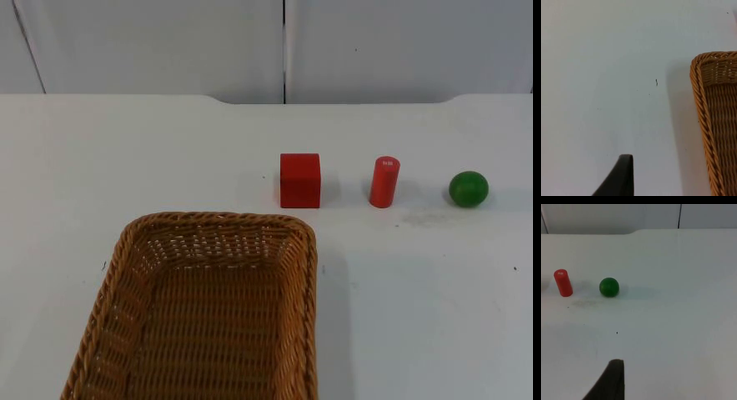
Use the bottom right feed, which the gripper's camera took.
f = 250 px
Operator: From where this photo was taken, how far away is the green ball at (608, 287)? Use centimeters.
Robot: I'd estimate 54.5 centimeters.
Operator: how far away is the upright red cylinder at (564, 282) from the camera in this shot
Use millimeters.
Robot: Around 539 millimeters.
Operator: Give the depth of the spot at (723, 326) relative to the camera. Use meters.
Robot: The spot at (723, 326) sits about 0.511 meters away.
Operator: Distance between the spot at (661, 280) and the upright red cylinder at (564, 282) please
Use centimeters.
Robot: About 22.7 centimeters, straight-line.
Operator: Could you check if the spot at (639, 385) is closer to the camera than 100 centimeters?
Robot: Yes.
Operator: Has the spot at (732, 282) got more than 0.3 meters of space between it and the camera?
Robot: Yes.
